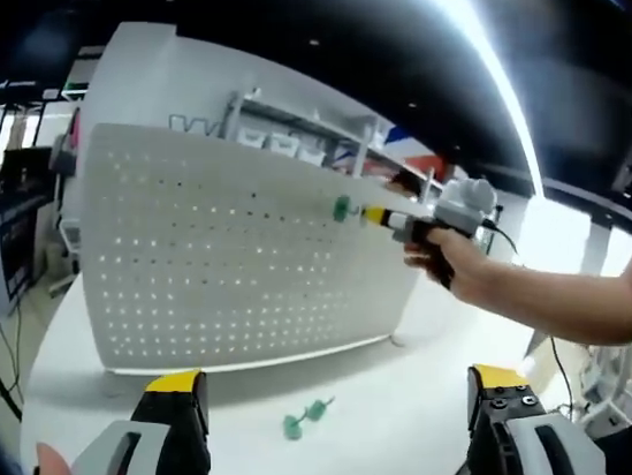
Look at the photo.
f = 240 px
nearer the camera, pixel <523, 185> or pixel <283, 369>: Pixel <283, 369>
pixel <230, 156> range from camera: 0.291 m
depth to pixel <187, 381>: 0.083 m
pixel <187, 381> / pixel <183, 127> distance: 2.781 m
